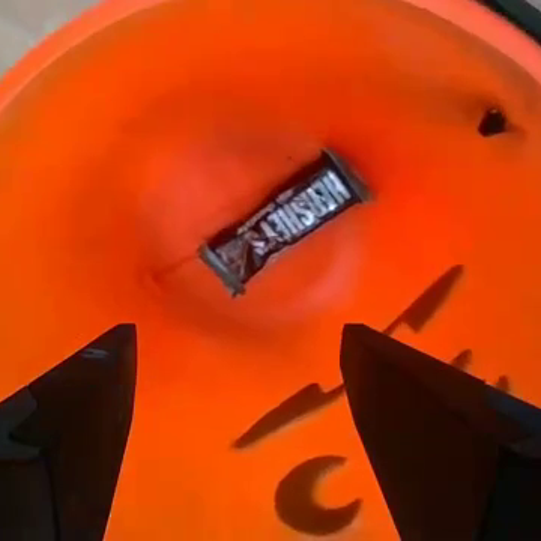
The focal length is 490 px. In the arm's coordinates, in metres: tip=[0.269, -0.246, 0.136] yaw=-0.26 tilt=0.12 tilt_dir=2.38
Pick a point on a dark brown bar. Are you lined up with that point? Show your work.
Dark brown bar: pixel (287, 221)
Going straight down, the gripper lands at: (256, 225)
Gap right in the image ≈ 0.015 m
Gap up in the image ≈ 0.002 m
Image right, in the arm's axes = (cos(yaw), sin(yaw)) = (cos(-0.26), sin(-0.26)) = (0.966, -0.257)
Image up, in the arm's axes = (-sin(yaw), cos(yaw)) = (0.257, 0.966)
Move = gap right × image right + gap up × image up = 0.015 × (0.966, -0.257) + 0.002 × (0.257, 0.966) = (0.015, -0.002) m
Target = tip + move = (0.269, -0.246) + (0.015, -0.002) = (0.284, -0.248) m
Length of the move = √(0.015² + (-0.002)²) = 0.015 m
Lined up (within 0.02 m)? 0.015 < 0.02, so yes
